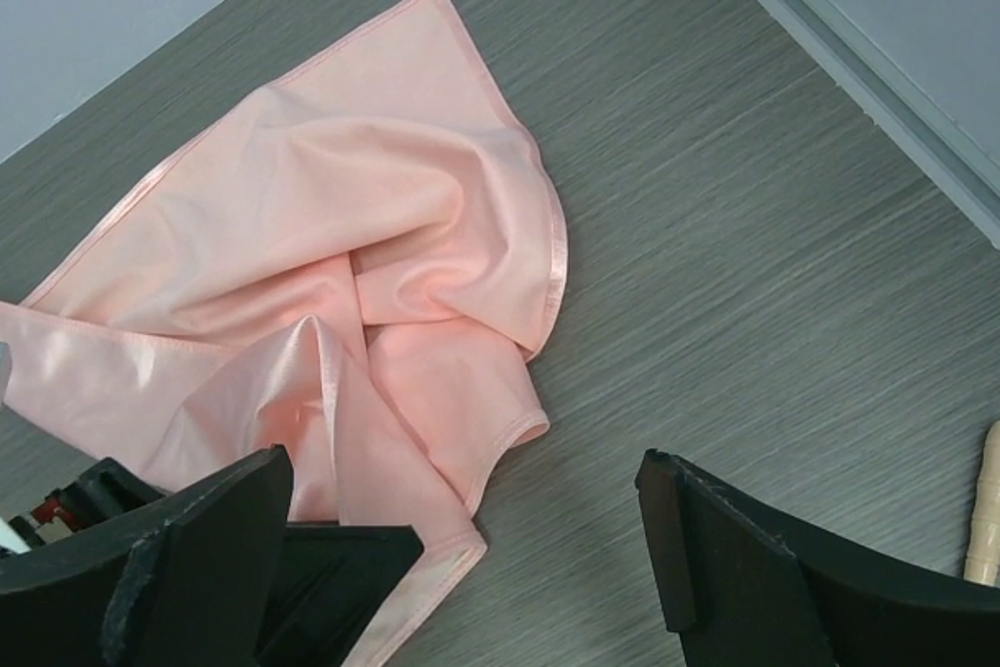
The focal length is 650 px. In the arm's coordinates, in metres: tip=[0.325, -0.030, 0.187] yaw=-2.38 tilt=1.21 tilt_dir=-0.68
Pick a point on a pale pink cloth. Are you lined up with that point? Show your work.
Pale pink cloth: pixel (330, 280)
Spot straight below the gripper: (587, 538)
Offset right in the picture: about -0.131 m
Offset up in the picture: about 0.140 m
Picture right, in the arm's axes = (cos(yaw), sin(yaw)) = (cos(-2.38), sin(-2.38)) = (-0.724, -0.690)
Picture up, in the arm's axes = (-sin(yaw), cos(yaw)) = (0.690, -0.724)
Move = offset right * picture right + offset up * picture up = -0.131 * (-0.724, -0.690) + 0.140 * (0.690, -0.724) = (0.191, -0.011) m
New position = tip + move = (0.325, -0.030) + (0.191, -0.011) = (0.516, -0.041) m
Distance to move = sqrt(0.191^2 + (-0.011)^2) = 0.191 m
Lined up (within 0.02 m)? 0.191 >= 0.02, so no
